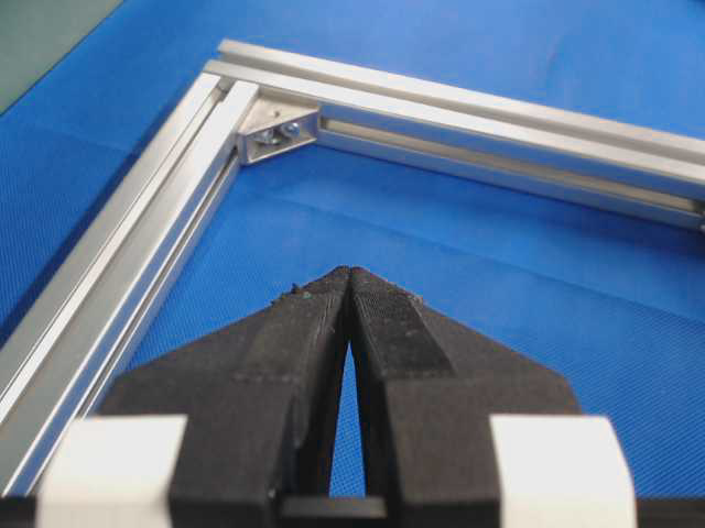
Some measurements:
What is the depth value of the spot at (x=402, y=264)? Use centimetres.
29.0
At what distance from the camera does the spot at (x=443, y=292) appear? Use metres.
0.281
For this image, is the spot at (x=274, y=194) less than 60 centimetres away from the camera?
yes
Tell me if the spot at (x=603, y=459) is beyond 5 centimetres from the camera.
yes
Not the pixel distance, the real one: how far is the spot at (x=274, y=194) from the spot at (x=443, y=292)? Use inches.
3.5
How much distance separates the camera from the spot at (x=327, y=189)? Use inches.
12.4
